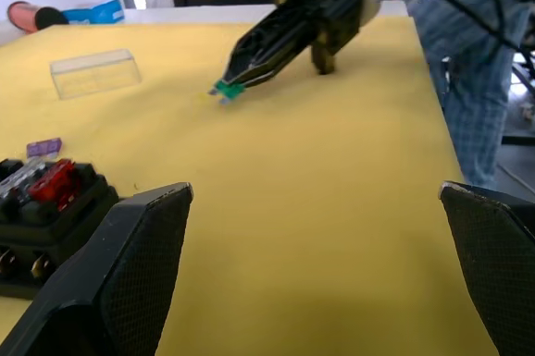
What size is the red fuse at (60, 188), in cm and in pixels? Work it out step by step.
Physical size ≈ 1.4 cm
Edges: (45, 172), (72, 200)
Size in the image = sqrt((72 - 45)^2 + (200 - 172)^2) = 39 px
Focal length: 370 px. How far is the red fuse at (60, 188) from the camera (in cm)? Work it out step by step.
Distance from the camera = focal length * physical size / size in the image = 370 * 1.4 / 39 = 13.3 cm
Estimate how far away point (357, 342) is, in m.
0.105
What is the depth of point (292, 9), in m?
0.242
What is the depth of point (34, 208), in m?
0.125
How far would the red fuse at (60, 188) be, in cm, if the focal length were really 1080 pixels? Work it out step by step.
Distance from the camera = focal length * physical size / size in the image = 1080 * 1.4 / 39 = 38.8 cm
